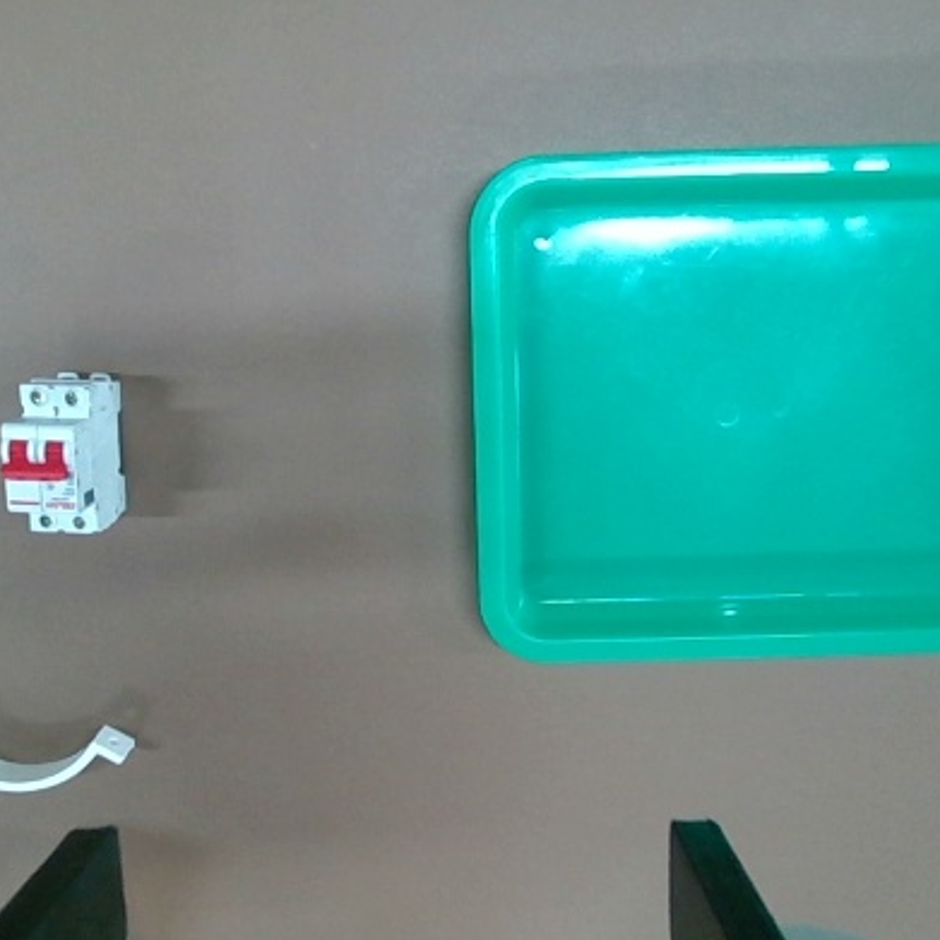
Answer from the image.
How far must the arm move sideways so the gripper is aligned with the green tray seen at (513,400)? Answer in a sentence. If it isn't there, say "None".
With respect to the gripper tips, the lateral displacement of the green tray seen at (513,400) is 4.3 centimeters right.
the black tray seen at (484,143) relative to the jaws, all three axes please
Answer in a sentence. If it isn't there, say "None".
None
